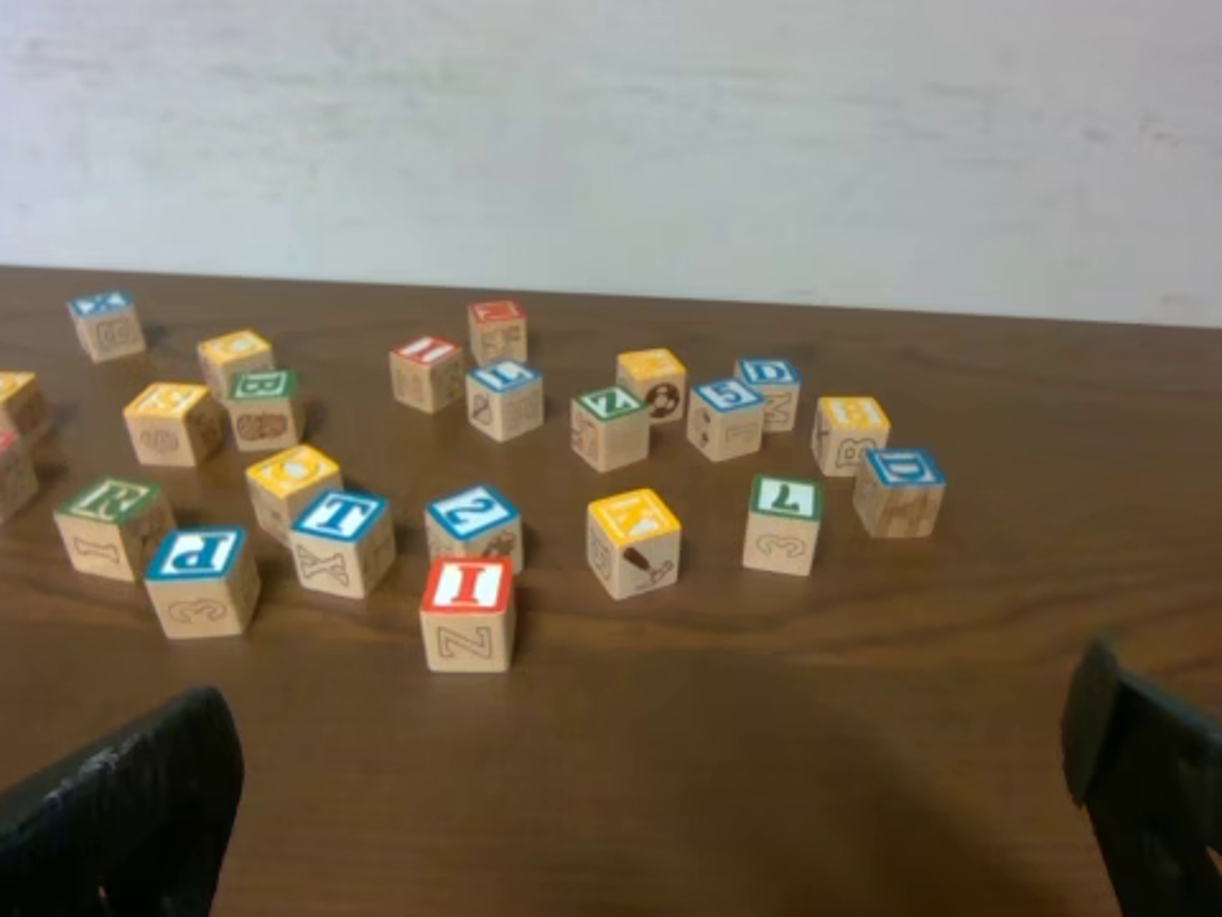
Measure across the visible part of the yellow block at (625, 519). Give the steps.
Physical size ≈ 2.8 cm
Edge pixels: (601, 526), (664, 508)
Size in the image = √((664 − 601)² + (526 − 508)²) = 66 px
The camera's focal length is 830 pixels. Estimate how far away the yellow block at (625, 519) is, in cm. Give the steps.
Distance = focal length × physical size / size in the image = 830 × 2.8 / 66 = 35.2 cm
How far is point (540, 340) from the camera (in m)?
0.54
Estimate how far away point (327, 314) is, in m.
0.56
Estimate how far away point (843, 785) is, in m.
0.27
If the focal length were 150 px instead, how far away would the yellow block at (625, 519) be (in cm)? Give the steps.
Distance = focal length × physical size / size in the image = 150 × 2.8 / 66 = 6.4 cm
